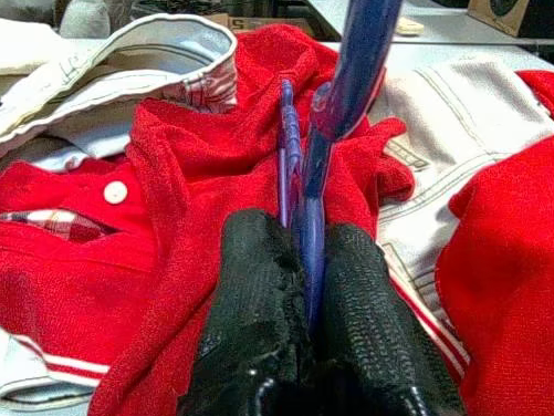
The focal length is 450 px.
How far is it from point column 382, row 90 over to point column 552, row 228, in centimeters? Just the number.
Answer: 20.3
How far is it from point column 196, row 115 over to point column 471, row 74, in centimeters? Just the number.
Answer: 20.7
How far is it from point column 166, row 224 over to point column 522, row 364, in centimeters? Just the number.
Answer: 14.6
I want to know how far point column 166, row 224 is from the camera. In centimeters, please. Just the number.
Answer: 19.6
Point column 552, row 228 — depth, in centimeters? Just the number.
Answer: 18.2
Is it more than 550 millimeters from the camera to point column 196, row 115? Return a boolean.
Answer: false
